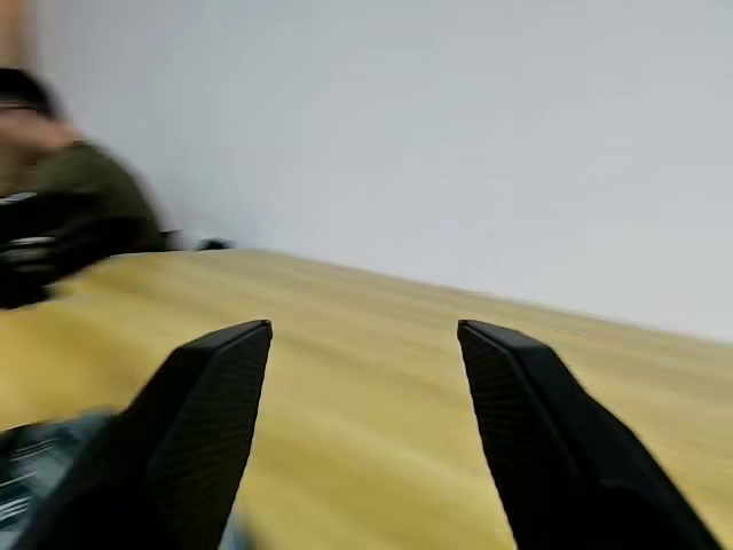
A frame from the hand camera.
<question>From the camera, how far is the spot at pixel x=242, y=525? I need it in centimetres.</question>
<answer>21.7</answer>
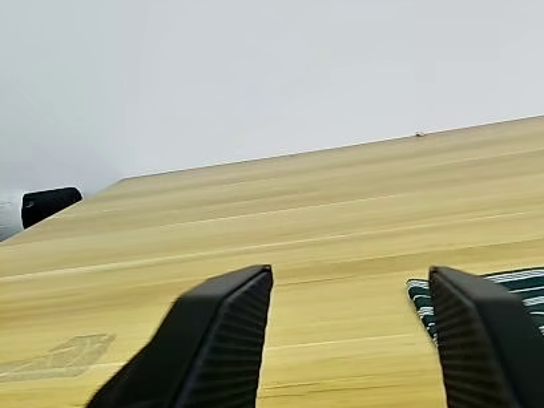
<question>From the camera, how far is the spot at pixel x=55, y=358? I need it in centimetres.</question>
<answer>35.4</answer>
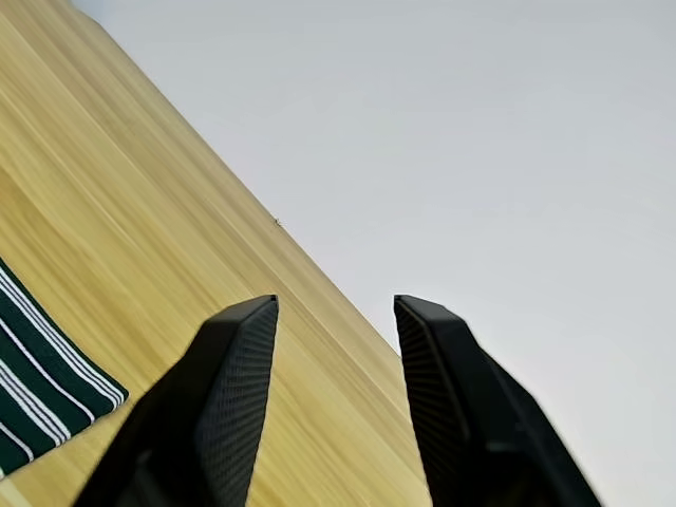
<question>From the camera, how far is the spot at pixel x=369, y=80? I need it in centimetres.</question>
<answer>64.2</answer>
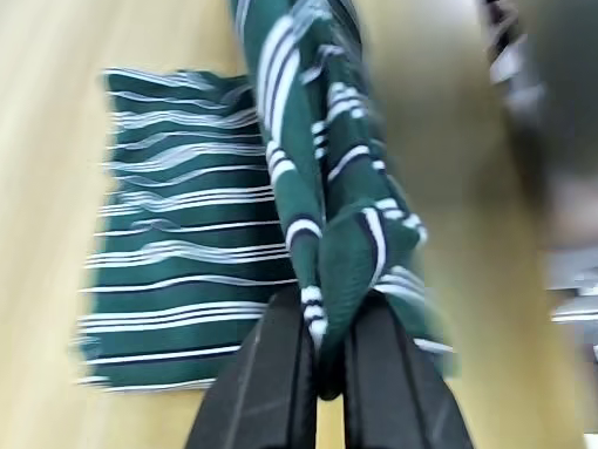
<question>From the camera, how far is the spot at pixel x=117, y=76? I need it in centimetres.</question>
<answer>31.8</answer>
